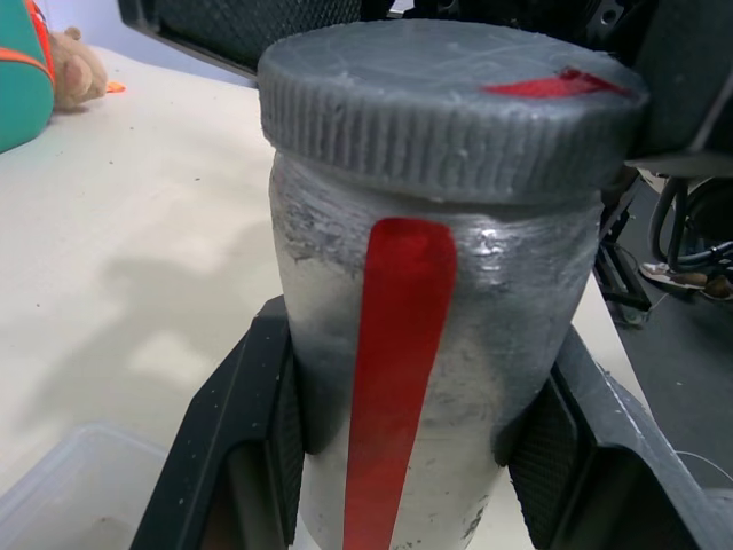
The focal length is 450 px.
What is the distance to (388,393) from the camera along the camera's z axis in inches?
2.41

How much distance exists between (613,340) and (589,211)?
0.301 m

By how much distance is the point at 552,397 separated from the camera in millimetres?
65

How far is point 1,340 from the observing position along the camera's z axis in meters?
0.242

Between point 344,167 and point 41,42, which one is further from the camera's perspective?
point 41,42

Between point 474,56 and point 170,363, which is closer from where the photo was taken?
point 474,56

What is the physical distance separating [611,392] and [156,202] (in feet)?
1.288

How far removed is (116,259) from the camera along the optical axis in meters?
0.313

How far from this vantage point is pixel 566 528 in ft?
0.210

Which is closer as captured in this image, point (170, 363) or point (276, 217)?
point (276, 217)

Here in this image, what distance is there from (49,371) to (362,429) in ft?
0.762

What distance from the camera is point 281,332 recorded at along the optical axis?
0.073 metres

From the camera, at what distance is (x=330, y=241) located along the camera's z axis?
0.056 m

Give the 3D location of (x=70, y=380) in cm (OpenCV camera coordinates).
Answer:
(-15.0, 5.3, 22.7)

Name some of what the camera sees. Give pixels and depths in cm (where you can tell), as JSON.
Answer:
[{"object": "clear box", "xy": [57, 494]}, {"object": "lid", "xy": [447, 103]}, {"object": "jar", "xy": [482, 378], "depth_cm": 6.1}]

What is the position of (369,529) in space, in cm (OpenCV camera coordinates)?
(0.1, 4.5, 8.0)

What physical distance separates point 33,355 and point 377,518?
0.239 metres

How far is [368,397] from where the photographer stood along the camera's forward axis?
0.062 meters
